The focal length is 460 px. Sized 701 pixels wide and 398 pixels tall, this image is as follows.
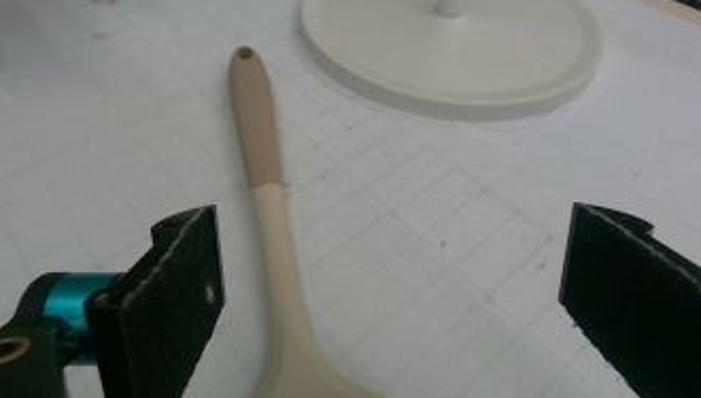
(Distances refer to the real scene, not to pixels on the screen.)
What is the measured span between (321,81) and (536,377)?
0.201 m

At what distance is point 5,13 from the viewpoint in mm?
327

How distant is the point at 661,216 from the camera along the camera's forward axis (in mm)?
226

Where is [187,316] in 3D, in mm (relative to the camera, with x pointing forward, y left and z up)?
(83, 30, -21)

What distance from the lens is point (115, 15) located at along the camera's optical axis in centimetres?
33.1

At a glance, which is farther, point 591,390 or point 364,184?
point 364,184

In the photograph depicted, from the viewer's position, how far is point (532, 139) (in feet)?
0.853

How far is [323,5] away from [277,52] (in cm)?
5.3

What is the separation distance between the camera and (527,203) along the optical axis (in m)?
0.228

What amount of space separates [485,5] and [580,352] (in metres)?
0.252

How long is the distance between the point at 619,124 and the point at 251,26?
0.245m

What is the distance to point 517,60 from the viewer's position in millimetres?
290

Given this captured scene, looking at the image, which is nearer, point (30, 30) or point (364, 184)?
point (364, 184)

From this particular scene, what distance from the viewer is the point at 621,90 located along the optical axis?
0.965ft

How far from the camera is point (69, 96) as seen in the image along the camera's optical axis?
269 mm

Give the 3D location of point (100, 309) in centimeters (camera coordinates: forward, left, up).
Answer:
(6.2, 3.4, -1.5)

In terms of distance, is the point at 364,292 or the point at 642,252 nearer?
the point at 642,252
